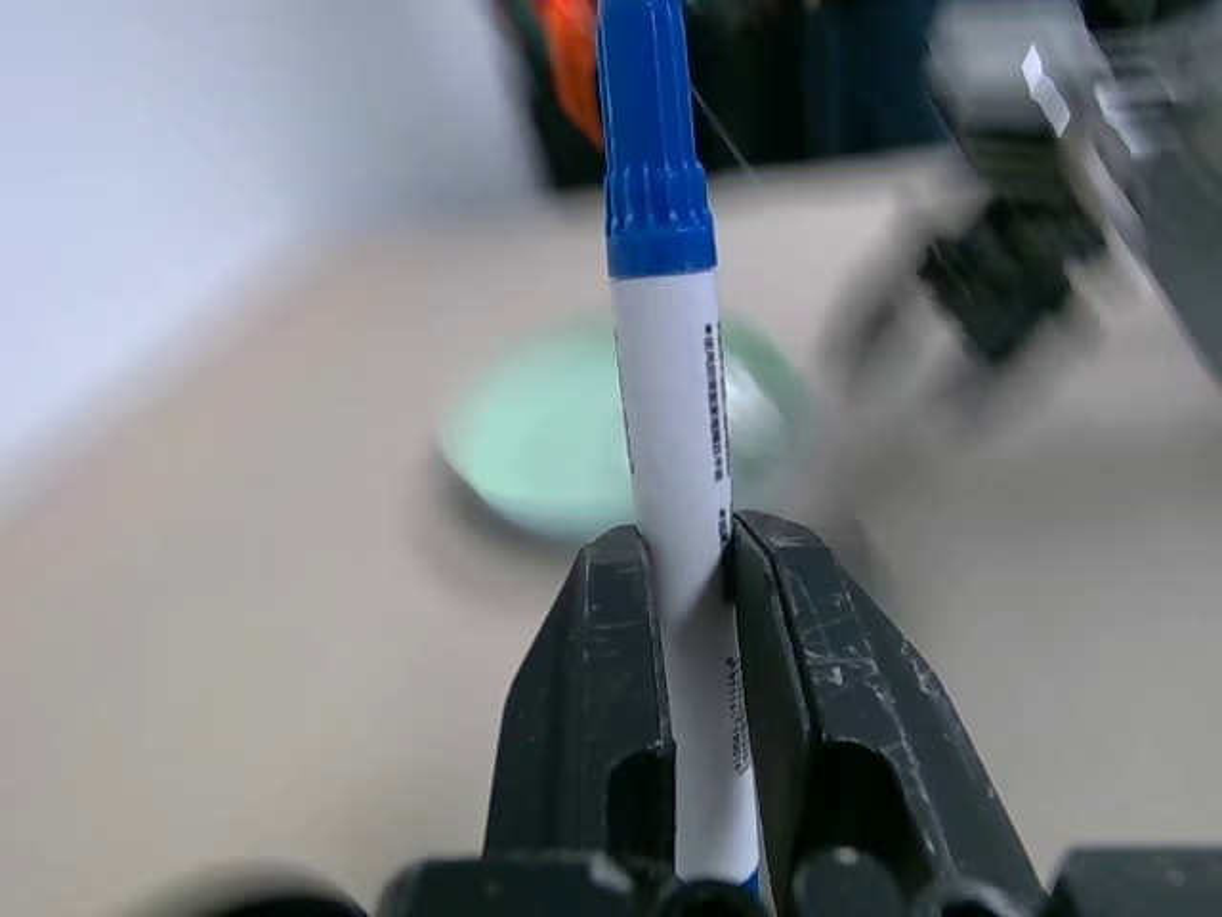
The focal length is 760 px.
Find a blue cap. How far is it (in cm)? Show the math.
Location: (659, 218)
Edge pixels: (606, 140), (694, 135)
Apparent size = sqrt((694 - 606)^2 + (140 - 135)^2) = 88 px
Actual size ≈ 1.0 cm
Depth = focal length * actual size / apparent size = 760 * 1.0 / 88 = 8.6 cm
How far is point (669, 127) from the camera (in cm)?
8.6
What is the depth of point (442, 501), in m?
0.399
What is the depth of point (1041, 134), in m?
0.243
